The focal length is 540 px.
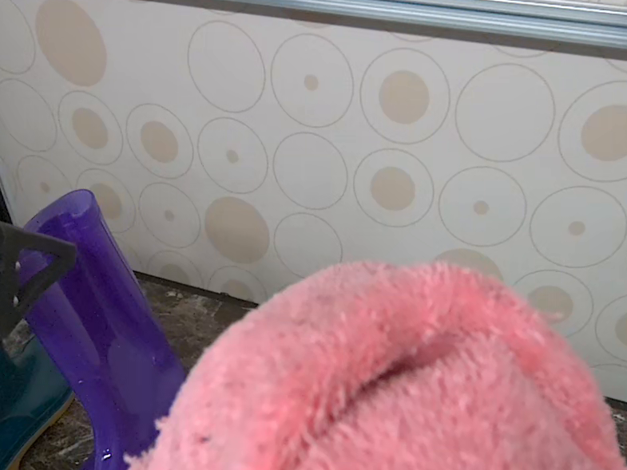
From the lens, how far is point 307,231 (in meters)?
0.759

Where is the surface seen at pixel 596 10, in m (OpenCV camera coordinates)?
(0.255, -0.187, 0.489)

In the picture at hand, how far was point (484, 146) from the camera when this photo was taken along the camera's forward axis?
61.5 centimetres

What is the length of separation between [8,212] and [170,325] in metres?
0.390

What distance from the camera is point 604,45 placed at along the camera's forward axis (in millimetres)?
496

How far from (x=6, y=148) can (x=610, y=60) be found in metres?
0.847

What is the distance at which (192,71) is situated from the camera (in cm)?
69.4

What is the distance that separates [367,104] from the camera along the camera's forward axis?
2.095 ft

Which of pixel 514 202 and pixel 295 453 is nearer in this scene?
pixel 295 453

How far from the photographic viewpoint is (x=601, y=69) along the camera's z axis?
0.535 meters

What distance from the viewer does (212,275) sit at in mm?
864

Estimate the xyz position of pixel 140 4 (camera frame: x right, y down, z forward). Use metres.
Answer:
(-0.208, -0.258, 0.673)

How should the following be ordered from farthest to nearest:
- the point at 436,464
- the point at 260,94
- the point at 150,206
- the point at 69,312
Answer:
the point at 150,206
the point at 260,94
the point at 69,312
the point at 436,464

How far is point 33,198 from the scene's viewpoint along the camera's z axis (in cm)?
90.7

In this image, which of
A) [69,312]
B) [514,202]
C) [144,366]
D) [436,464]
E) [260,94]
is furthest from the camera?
[260,94]

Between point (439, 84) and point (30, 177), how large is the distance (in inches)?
26.14

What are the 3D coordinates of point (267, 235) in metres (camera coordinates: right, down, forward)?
(-0.066, 0.002, 0.785)

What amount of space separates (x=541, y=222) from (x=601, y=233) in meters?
0.066

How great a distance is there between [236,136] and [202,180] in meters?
0.092

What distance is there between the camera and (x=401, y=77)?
1.998 feet

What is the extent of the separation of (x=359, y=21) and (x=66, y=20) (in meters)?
0.389

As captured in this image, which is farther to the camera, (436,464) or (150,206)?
(150,206)

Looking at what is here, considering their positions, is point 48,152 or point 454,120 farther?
point 48,152
